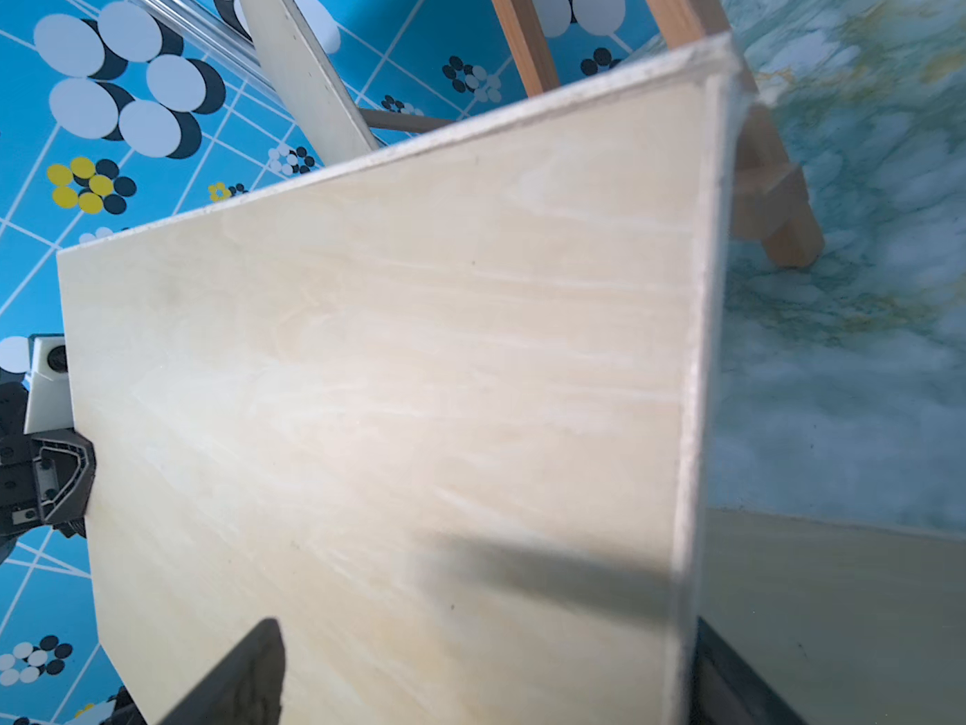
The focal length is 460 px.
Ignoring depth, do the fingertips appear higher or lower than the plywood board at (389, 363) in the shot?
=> The fingertips are lower in the shot.
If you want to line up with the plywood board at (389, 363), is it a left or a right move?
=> Should be left.
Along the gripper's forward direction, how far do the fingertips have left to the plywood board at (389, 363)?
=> Still 3.6 cm.
